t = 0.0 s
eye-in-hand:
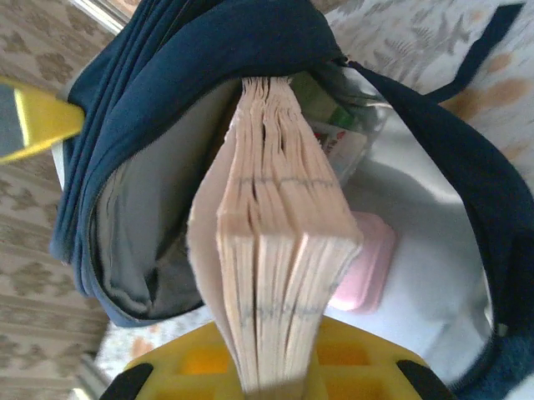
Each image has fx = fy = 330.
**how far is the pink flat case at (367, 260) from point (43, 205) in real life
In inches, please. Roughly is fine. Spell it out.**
Twenty-seven inches.

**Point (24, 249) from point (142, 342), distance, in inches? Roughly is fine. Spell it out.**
Twelve inches.

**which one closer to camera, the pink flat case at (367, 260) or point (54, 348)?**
The pink flat case at (367, 260).

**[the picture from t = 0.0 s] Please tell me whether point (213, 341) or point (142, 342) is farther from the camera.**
Point (142, 342).

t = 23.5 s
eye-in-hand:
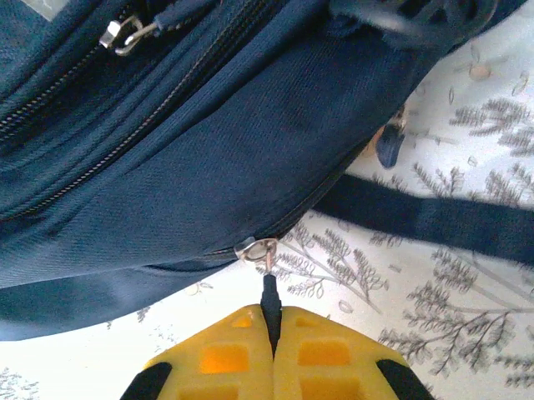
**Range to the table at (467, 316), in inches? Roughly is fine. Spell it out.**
Five inches.

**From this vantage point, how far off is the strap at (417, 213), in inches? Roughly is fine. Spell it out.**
Six inches.

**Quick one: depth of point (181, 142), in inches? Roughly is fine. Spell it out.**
Three inches.

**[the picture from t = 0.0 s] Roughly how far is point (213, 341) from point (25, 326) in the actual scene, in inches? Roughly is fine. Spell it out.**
Thirty inches.

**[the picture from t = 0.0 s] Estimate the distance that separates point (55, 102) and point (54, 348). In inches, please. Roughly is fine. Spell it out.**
Twenty-six inches.

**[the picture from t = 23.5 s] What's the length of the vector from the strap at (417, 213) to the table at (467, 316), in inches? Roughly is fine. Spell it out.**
Two inches.

